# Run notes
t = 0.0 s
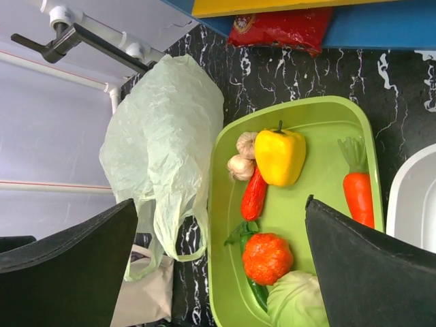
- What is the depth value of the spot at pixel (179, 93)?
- 513 millimetres
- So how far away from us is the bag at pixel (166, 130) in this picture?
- 481 millimetres
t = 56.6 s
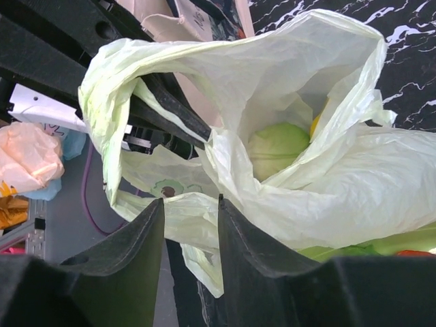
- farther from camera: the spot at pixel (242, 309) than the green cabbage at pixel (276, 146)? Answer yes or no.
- no
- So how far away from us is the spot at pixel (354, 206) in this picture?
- 199 millimetres
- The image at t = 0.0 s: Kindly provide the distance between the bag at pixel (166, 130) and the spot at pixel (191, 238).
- 296 millimetres
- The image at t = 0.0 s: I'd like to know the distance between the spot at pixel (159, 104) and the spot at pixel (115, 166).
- 204 millimetres
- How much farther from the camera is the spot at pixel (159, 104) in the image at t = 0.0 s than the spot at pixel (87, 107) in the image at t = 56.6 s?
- 365 millimetres
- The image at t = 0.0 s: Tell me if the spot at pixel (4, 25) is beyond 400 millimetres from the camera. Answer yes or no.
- yes
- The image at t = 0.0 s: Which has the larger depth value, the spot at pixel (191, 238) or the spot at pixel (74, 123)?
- the spot at pixel (74, 123)
